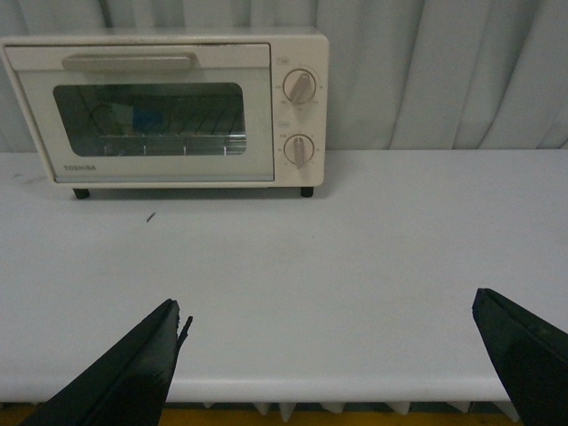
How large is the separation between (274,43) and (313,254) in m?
0.24

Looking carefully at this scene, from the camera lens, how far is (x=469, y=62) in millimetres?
571

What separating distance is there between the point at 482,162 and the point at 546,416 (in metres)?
0.69

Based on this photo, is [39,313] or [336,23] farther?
[336,23]

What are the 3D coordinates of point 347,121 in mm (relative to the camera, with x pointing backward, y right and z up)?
(-586, 102, 146)

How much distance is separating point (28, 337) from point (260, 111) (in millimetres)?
329

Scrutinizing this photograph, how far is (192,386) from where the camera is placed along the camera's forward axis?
10.67 inches

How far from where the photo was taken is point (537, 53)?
22.06 inches

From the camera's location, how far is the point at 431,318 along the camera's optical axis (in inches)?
12.96

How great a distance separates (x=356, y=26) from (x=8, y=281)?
53.5 cm

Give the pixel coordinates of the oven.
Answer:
(164, 111)

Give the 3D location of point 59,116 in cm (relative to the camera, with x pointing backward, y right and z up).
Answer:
(-44.4, -27.5, 11.8)

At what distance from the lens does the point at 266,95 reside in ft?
1.42

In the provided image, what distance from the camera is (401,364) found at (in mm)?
288

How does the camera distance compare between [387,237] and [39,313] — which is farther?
[387,237]

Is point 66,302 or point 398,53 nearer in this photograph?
point 66,302

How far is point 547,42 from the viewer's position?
55.1 centimetres

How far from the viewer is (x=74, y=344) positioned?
0.31 metres
